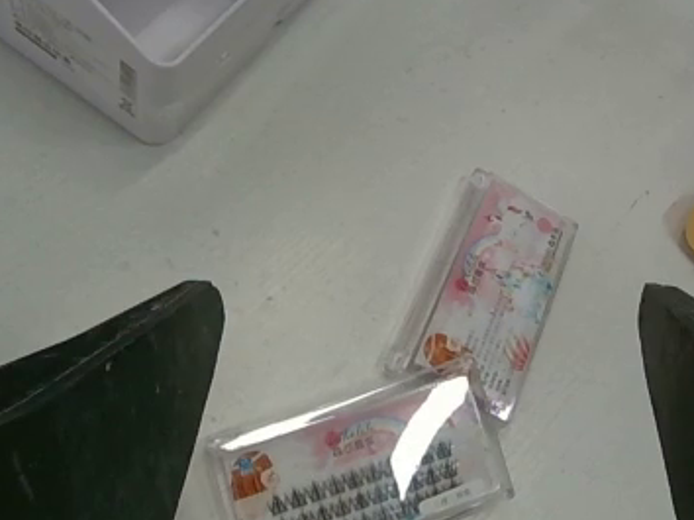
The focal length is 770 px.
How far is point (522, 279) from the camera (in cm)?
38.3
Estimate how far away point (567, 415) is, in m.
0.379
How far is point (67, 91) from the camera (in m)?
0.348
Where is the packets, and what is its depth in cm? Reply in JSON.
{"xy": [361, 479], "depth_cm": 32.3}
